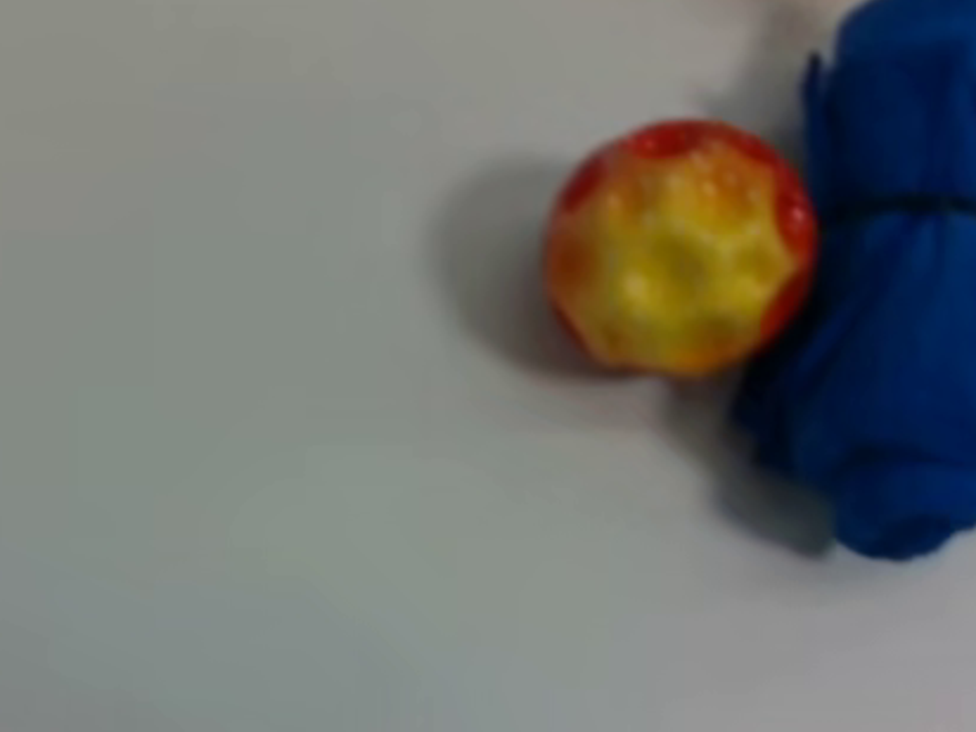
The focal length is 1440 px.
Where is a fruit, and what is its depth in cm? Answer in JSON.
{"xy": [678, 249], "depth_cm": 35.8}
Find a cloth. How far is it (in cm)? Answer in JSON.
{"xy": [920, 356], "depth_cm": 36.5}
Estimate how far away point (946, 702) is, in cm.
39.9
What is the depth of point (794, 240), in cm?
36.6
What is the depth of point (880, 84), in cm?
39.4
